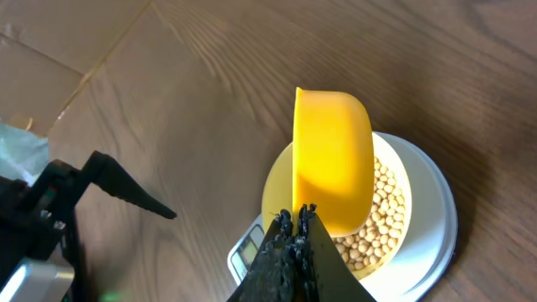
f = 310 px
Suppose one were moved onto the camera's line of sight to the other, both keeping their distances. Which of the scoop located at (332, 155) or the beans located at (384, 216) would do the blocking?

The scoop.

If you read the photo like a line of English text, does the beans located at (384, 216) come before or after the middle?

After.

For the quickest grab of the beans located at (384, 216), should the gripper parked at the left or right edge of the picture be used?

Right.

